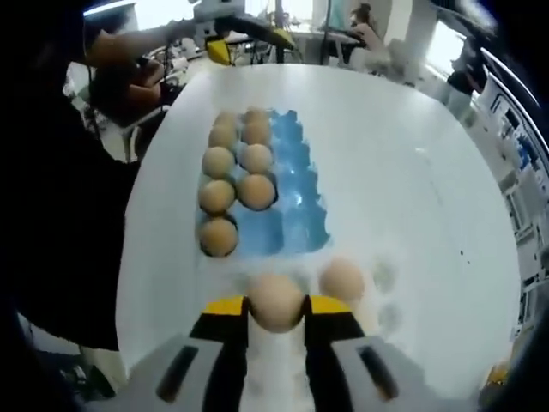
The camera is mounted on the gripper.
(1) How much distance separates the camera from the blue egg tray at (296, 172)?
1: 0.216 meters
2: 0.466 meters
Solution: 1
(2) Report the point-to-point distance between the blue egg tray at (296, 172) and the white tray at (383, 279).
1: 0.080 meters
2: 0.162 meters
Solution: 2
(3) Is the spot at (250, 329) out past 0.06 meters from the camera?
1: No
2: Yes
Solution: 2
(4) Which is farther away in this picture, the white tray at (383, 279) or the tan egg at (274, 296)?
1: the white tray
2: the tan egg
Solution: 1
(5) If I drew a straight line from the spot at (400, 305) to the tan egg at (274, 296), how long would it be?
1: 0.268 meters
2: 0.156 meters
3: 0.090 meters
Solution: 2
(6) Looking at this photo, what's the depth of the spot at (400, 305)?
1: 0.270 meters
2: 0.145 meters
Solution: 2
